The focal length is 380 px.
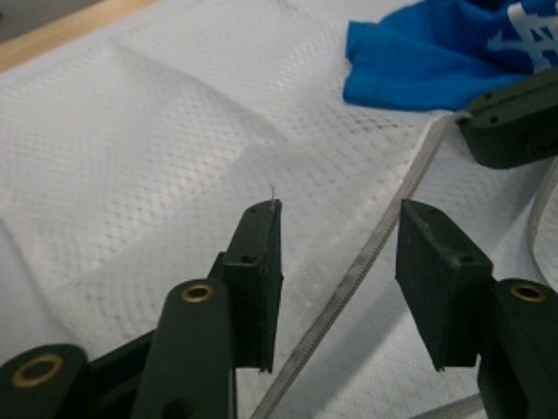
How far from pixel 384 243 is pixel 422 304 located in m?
0.103

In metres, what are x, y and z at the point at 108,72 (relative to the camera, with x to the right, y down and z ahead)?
(-0.130, -0.105, 0.297)

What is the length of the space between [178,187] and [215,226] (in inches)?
1.43

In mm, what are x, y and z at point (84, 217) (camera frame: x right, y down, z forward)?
(-106, 4, 213)

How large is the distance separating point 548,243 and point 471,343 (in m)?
0.136

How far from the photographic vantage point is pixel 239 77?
0.276m

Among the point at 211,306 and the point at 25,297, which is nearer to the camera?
the point at 211,306

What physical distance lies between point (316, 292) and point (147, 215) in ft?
0.333

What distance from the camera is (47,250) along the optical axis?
0.661 ft

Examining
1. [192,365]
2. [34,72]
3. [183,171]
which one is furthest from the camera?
[34,72]

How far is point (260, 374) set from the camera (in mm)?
153

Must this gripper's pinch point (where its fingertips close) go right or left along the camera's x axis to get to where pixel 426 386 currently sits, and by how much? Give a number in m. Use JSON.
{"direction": "right", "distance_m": 0.041}

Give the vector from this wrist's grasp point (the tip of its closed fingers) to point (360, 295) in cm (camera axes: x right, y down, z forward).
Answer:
(2.0, 3.2, 5.7)

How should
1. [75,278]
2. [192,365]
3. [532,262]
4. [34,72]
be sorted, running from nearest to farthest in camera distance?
[192,365] → [532,262] → [75,278] → [34,72]

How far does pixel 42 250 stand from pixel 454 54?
0.268 metres

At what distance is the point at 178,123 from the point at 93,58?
4.70 inches

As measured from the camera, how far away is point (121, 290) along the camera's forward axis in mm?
184

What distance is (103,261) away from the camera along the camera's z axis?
19.5cm

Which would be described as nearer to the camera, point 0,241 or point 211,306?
point 211,306

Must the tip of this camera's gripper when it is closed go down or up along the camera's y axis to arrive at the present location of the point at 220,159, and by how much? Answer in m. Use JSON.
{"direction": "up", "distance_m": 0.037}

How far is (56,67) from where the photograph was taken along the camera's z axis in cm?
30.9

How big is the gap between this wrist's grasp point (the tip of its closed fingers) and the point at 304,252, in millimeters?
76

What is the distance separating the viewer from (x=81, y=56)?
0.315 m

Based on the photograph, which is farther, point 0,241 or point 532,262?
point 0,241

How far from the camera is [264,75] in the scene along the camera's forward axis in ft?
0.900

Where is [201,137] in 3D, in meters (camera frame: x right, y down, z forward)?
(-0.049, -0.046, 0.242)

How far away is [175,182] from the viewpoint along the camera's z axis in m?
0.222
